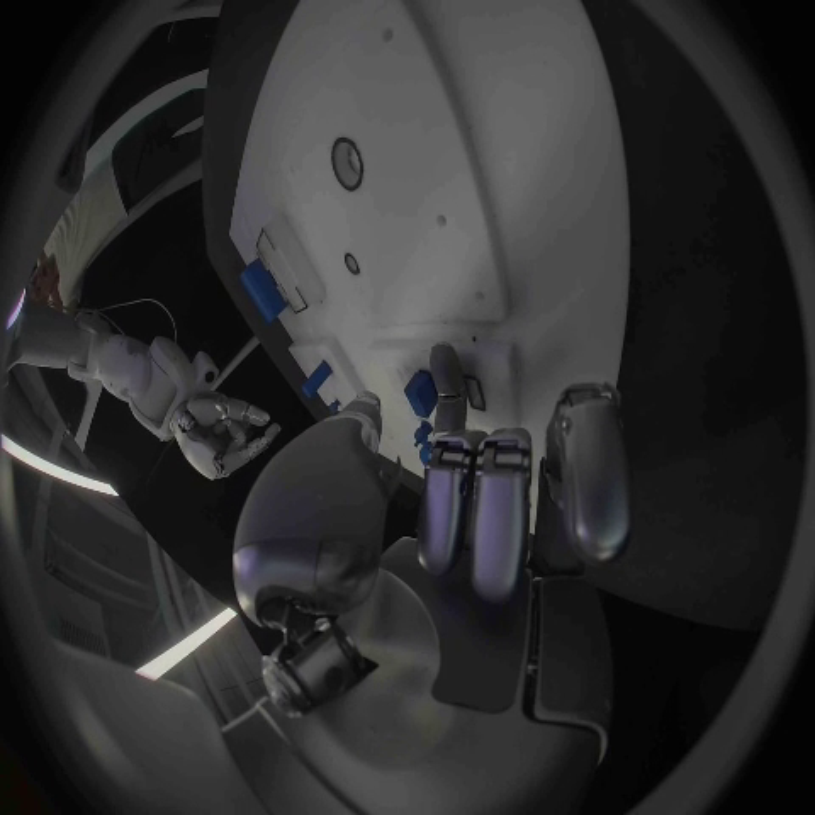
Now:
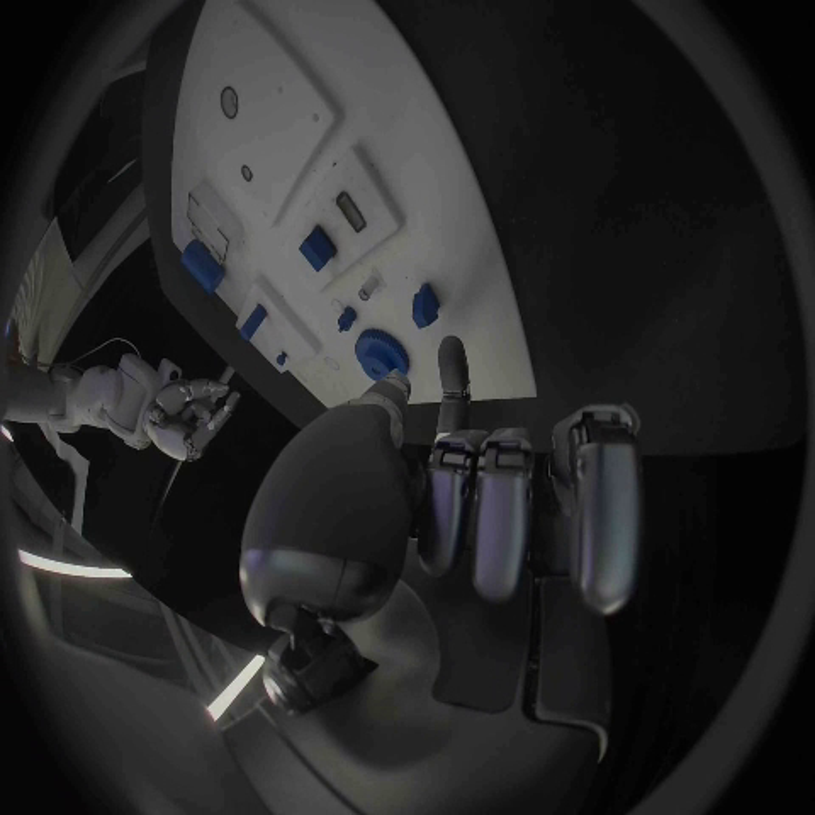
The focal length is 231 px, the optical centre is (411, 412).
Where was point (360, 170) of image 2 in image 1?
[504, 382]
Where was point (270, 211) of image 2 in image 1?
[373, 319]
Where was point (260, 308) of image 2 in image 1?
[326, 365]
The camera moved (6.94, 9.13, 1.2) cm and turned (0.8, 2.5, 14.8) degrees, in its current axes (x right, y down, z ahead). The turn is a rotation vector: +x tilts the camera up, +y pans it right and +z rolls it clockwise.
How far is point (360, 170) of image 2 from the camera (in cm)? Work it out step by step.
Same point in image 1: (504, 382)
Lens distortion: too large to triangulate
Estimated depth: about 10.6 cm
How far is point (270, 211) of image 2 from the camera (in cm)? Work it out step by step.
Same point in image 1: (373, 319)
Lens distortion: too large to triangulate
Estimated depth: about 14.1 cm
